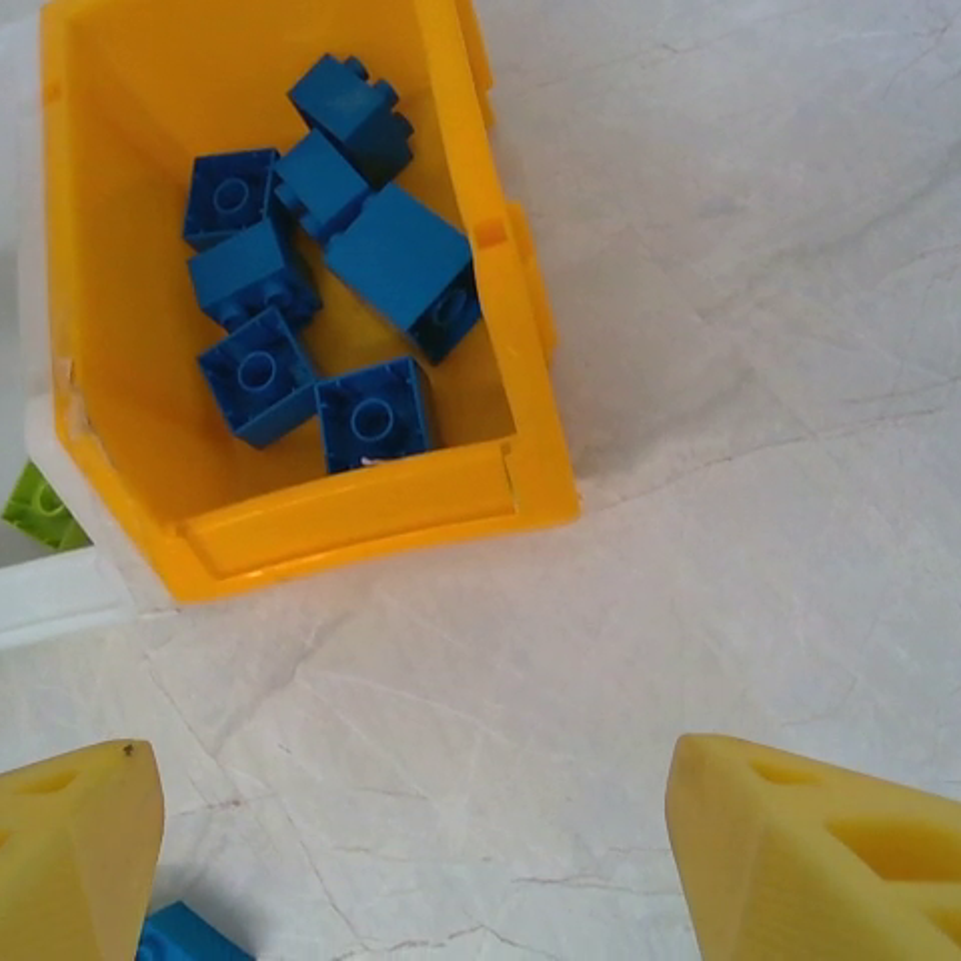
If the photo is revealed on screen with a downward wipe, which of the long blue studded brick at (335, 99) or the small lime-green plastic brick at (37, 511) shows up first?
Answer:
the long blue studded brick
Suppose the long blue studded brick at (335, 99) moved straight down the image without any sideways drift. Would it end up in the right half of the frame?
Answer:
no
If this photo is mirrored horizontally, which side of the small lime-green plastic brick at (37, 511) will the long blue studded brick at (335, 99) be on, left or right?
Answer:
left
